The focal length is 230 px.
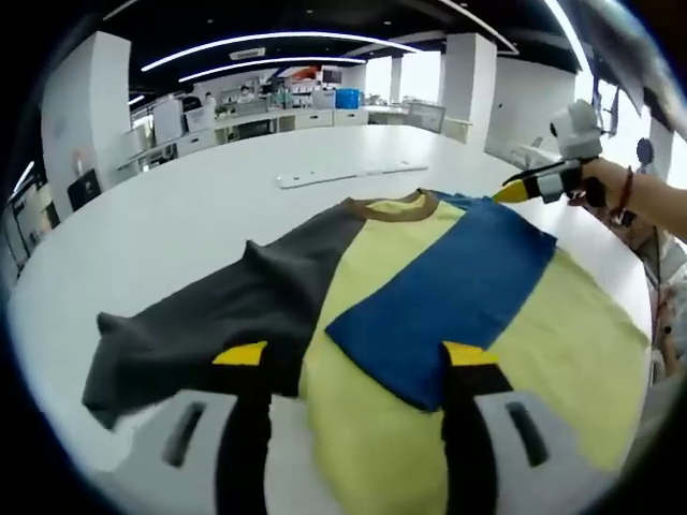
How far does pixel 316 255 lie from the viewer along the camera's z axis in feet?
0.662

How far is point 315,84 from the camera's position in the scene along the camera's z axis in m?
4.853

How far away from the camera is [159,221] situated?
0.865ft

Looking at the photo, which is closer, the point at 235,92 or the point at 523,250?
the point at 523,250

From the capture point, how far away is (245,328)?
13.0 cm

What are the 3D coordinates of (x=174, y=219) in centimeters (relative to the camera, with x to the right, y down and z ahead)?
(-27.4, -5.1, 26.6)

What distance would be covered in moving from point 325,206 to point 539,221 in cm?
35.8

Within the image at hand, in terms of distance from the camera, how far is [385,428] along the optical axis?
0.096 m

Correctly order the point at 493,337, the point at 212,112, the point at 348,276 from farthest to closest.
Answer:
the point at 212,112
the point at 348,276
the point at 493,337

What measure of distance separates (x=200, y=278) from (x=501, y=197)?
1.272 ft

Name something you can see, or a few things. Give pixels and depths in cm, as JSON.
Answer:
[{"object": "brown collar", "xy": [391, 205], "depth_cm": 27.7}, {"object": "white table", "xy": [192, 205], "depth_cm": 29.9}, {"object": "blue panel", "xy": [452, 291], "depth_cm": 17.1}, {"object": "grey sleeve", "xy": [203, 328], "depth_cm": 13.0}]

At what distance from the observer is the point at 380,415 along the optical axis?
0.102 metres

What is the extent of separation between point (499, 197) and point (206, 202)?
1.484 feet

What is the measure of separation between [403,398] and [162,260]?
0.276m

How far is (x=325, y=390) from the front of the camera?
113 mm

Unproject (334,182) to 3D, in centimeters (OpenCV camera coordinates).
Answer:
(-3.0, -11.1, 35.0)

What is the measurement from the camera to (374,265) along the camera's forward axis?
7.72 inches

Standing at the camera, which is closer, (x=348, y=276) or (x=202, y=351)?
(x=202, y=351)
